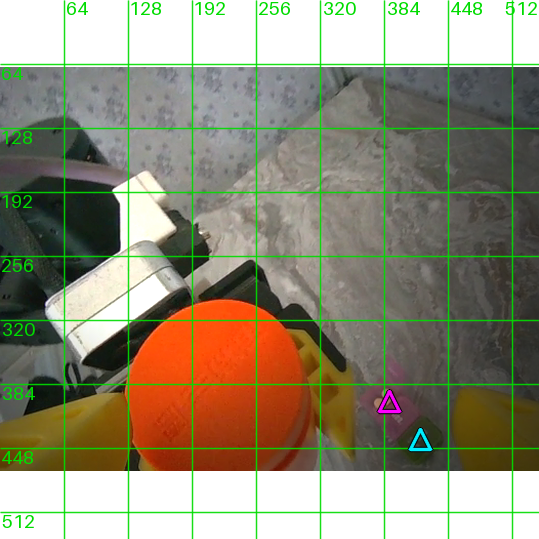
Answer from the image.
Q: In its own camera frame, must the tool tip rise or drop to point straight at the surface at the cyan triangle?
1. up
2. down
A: 2
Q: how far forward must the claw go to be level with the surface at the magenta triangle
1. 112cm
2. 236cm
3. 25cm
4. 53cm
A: 3
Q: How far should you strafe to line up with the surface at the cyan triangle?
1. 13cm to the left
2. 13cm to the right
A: 2
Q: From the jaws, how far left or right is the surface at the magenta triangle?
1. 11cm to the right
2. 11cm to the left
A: 1
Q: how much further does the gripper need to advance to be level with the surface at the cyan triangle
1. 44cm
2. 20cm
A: 2
